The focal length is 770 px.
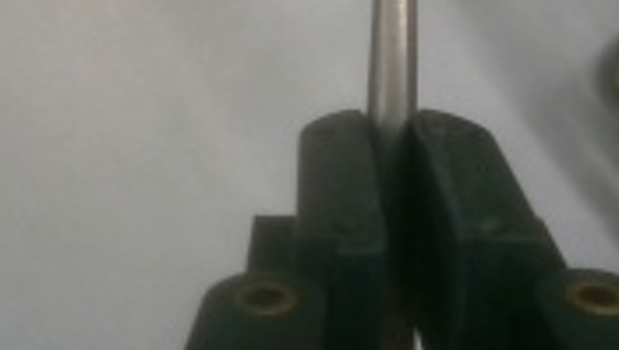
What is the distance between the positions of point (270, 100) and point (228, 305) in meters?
0.134

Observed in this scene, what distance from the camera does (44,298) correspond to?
0.194m

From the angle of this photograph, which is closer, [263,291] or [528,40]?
[263,291]

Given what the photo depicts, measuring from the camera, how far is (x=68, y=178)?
19.8 centimetres

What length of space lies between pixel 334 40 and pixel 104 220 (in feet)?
0.246

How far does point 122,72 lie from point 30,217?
44mm

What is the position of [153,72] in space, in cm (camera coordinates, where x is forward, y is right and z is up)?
(20.1, -4.1, 2.7)

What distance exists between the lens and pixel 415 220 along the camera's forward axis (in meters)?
0.090

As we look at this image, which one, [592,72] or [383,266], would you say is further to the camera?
[592,72]

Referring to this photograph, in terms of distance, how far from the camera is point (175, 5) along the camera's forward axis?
0.669ft

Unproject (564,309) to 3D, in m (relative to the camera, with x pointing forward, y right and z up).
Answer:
(0.066, 0.022, -0.011)

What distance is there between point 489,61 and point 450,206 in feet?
0.430

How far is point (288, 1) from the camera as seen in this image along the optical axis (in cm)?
20.4

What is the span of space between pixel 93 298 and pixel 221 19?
0.258 ft

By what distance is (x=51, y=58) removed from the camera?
202 mm

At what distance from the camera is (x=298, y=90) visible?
7.89 inches

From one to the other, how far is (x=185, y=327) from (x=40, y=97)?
0.231ft

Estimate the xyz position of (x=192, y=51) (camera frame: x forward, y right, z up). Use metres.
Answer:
(0.202, -0.031, 0.033)

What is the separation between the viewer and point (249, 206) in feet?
0.644

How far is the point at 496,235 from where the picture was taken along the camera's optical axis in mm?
73

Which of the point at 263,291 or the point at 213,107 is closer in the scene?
the point at 263,291
